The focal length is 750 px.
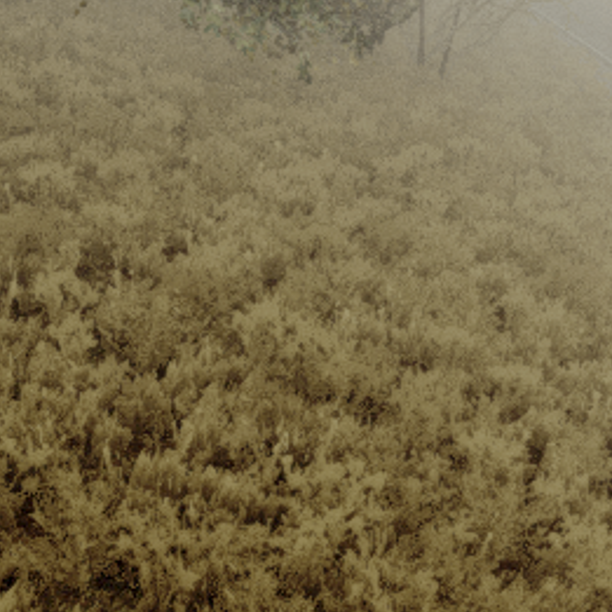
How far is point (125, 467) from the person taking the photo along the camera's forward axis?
18.2 ft

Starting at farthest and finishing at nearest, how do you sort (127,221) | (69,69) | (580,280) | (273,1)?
(69,69) → (273,1) → (580,280) → (127,221)

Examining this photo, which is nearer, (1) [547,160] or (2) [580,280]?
(2) [580,280]

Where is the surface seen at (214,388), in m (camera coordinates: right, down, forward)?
(-0.60, 0.57, 5.73)

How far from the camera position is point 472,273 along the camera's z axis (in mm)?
8280

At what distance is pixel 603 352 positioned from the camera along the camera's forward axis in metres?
7.50

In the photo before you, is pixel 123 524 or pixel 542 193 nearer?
pixel 123 524

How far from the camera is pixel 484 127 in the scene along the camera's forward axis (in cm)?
1232

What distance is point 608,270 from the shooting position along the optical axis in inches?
335

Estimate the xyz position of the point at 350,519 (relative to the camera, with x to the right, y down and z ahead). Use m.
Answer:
(0.34, 1.40, 5.14)

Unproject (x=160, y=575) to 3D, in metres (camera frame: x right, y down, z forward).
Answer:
(-0.73, 1.44, 4.42)

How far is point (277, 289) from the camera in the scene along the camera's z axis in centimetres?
664

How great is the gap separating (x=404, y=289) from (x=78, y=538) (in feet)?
13.1

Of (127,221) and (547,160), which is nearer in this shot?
(127,221)

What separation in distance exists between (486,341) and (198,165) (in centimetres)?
439

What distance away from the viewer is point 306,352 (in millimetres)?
6346

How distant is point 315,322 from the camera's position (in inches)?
267

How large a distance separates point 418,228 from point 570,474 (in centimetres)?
391

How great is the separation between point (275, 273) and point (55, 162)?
99.0 inches

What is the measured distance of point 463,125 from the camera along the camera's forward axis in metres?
12.3

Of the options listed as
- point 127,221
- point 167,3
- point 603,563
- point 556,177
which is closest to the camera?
point 603,563

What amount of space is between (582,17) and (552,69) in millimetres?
14184

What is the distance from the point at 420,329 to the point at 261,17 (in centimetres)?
610
